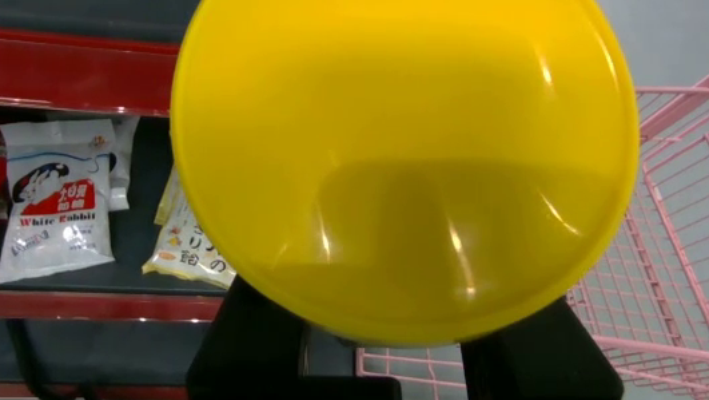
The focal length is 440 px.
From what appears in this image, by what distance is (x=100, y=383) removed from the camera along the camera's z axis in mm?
878

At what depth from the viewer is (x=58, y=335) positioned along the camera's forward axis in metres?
0.889

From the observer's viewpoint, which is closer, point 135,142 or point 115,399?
point 135,142

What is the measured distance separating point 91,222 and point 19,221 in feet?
0.287

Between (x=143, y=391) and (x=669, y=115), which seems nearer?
(x=669, y=115)

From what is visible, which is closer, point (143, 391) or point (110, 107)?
point (110, 107)

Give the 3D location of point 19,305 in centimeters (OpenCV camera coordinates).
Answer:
(-43.7, 13.8, 55.9)

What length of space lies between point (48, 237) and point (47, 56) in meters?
0.440

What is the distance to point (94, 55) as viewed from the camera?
213 mm

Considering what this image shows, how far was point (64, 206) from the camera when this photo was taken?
56.7 cm

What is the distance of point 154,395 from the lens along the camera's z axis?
2.992 feet

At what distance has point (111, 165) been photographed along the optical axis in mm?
615

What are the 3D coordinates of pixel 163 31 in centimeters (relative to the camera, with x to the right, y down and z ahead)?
(-9.8, -8.6, 21.8)

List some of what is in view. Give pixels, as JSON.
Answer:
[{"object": "yellow lid", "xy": [403, 134]}, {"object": "pink wire cart", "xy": [704, 214]}]

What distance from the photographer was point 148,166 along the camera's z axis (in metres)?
0.657

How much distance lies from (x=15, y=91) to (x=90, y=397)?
85.3cm

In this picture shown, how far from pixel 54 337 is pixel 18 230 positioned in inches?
17.83

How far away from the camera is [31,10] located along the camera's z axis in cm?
21.3
